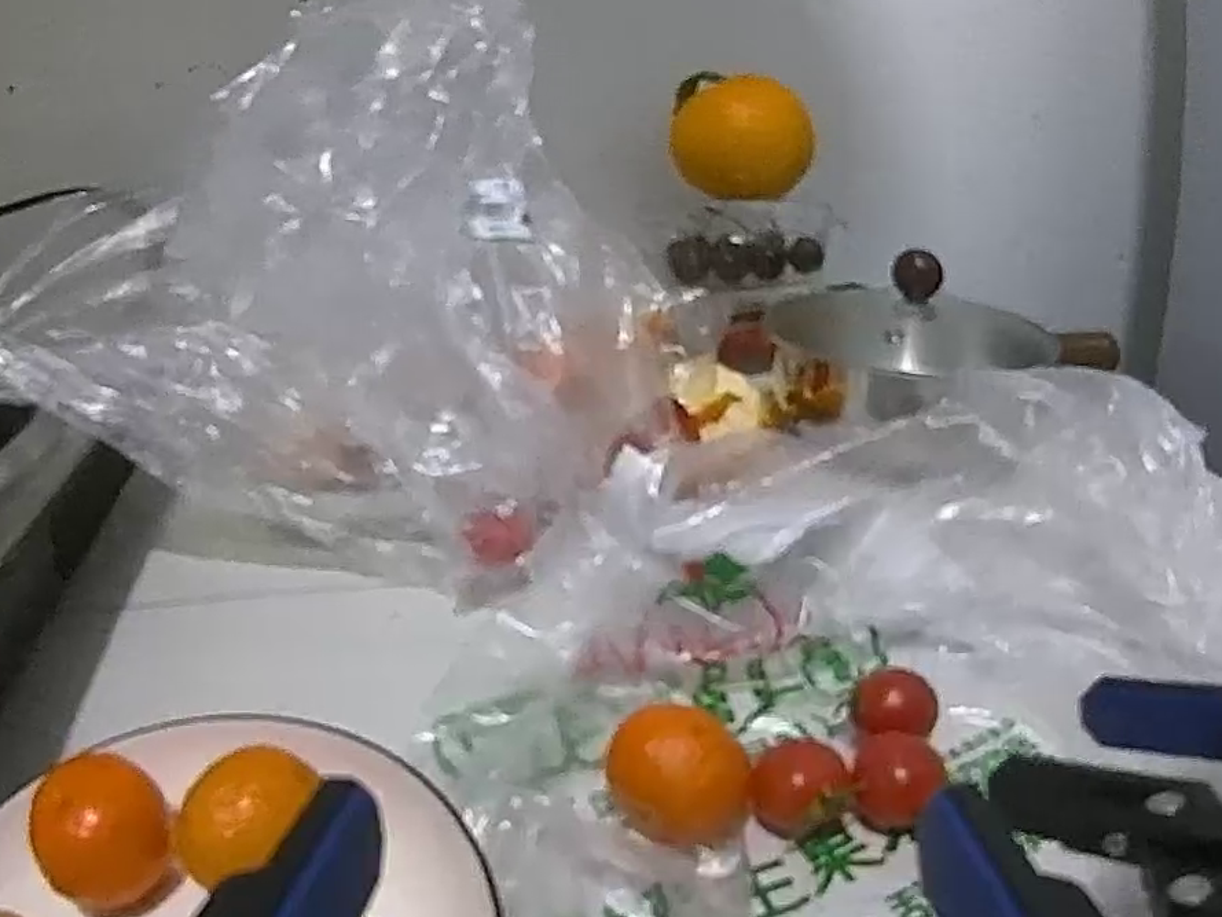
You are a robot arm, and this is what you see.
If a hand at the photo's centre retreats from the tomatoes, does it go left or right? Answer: left
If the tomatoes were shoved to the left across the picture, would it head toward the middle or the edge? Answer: the middle
